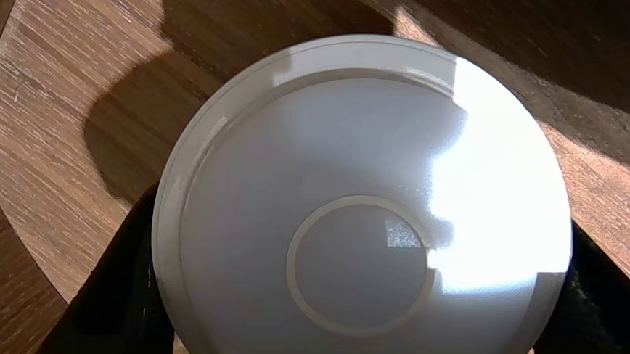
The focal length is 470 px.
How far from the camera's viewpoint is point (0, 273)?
159mm

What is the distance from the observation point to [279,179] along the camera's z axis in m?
0.07

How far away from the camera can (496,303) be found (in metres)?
0.08

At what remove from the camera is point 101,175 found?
15.8cm

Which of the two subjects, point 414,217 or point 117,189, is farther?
point 117,189

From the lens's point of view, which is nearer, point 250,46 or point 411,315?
point 411,315

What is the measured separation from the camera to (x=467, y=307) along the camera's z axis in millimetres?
75

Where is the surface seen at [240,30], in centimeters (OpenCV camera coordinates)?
(-2.2, -4.2, 13.7)

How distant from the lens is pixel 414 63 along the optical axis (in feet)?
0.24

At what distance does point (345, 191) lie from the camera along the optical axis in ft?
0.24

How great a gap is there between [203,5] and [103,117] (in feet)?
0.17

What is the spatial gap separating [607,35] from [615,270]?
7.5 cm

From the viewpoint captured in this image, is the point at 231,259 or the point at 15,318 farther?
the point at 15,318

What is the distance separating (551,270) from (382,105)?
38 mm

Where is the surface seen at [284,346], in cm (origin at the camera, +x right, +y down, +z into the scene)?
(-0.5, 2.8, 7.6)

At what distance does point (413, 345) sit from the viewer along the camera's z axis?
7.5 centimetres

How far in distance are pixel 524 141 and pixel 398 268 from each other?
28 millimetres
